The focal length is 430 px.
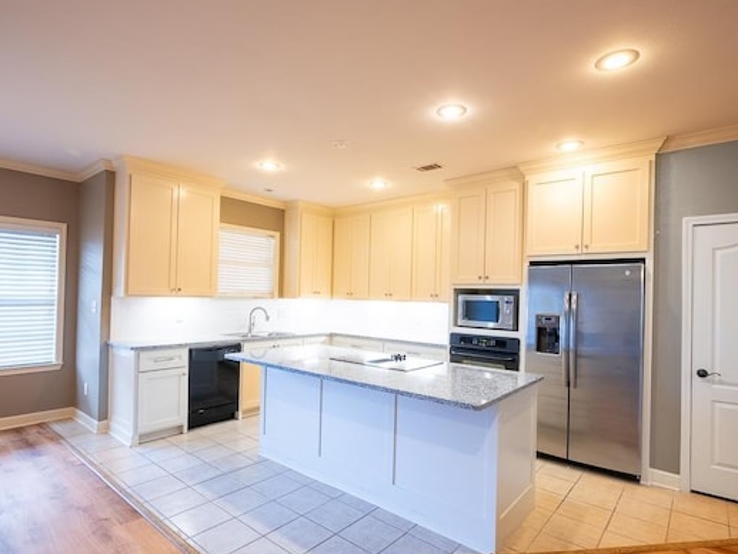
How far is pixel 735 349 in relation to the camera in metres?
3.01

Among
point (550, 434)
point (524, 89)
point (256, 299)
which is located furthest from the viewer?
point (256, 299)

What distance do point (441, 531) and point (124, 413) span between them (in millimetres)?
3107

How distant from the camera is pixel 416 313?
5504 mm

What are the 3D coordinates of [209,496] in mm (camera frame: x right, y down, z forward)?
(-1103, 1516, 2910)

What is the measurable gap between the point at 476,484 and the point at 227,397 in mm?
3136

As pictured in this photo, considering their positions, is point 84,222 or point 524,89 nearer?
point 524,89

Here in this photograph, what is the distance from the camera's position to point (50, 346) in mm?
4510

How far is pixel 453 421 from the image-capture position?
8.09 feet

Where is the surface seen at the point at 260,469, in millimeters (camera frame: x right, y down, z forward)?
(-868, 1543, 3385)

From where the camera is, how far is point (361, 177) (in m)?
4.54

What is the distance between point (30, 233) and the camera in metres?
4.39

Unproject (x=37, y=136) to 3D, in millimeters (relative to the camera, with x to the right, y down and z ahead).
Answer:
(-2674, -1130, 3518)

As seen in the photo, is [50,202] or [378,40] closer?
[378,40]

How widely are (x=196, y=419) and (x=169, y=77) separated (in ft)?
10.6

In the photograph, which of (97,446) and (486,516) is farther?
(97,446)

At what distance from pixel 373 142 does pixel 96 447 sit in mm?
3604

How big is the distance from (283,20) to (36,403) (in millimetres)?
4596

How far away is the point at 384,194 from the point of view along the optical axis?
17.3ft

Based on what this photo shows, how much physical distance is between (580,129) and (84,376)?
16.8 ft

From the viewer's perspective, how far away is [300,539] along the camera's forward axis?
7.94ft

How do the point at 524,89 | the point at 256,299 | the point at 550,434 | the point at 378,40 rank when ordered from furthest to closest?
the point at 256,299 > the point at 550,434 > the point at 524,89 > the point at 378,40

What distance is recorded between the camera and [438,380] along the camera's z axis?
8.62 ft
